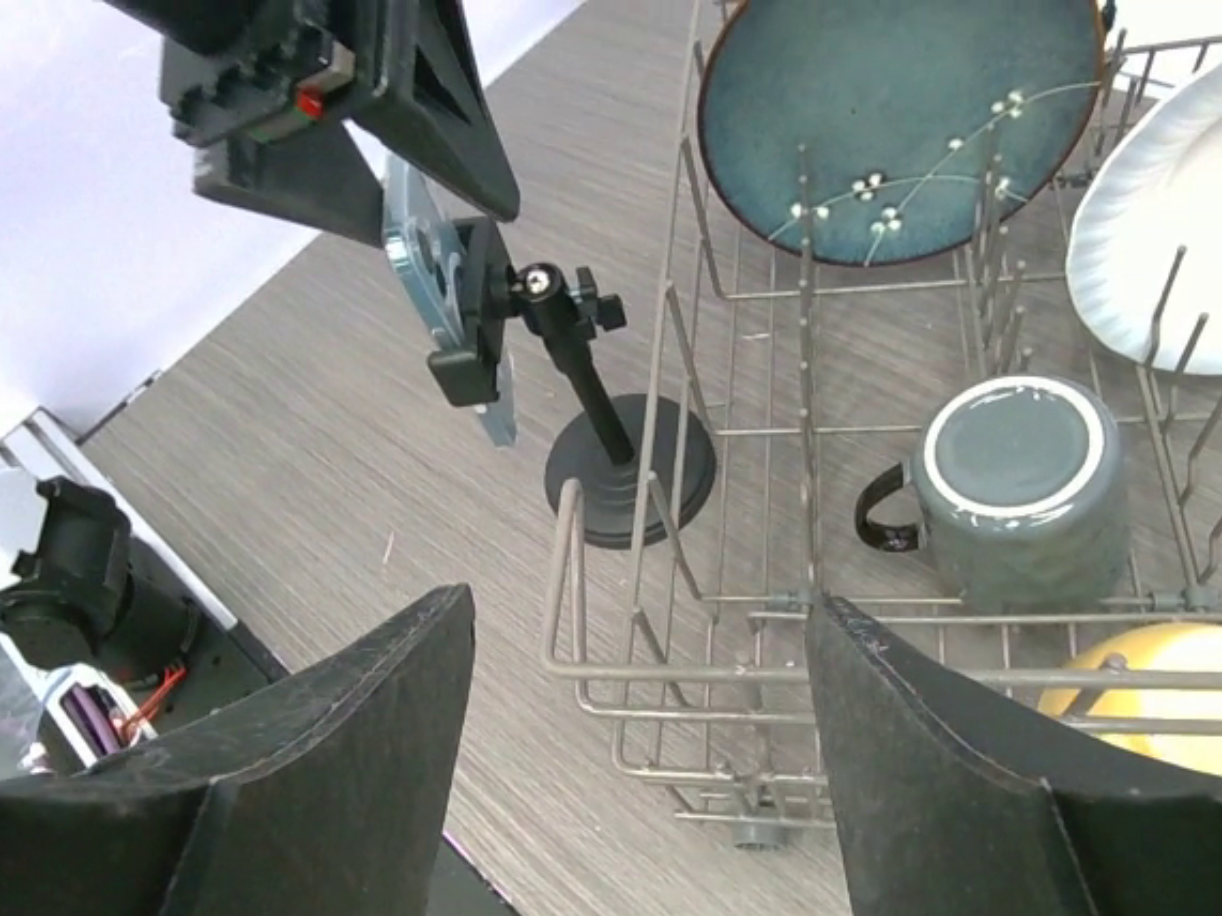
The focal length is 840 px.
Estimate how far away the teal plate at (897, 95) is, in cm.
46.1
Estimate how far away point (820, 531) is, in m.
0.50
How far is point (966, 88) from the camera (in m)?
0.45
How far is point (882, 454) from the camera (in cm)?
51.4
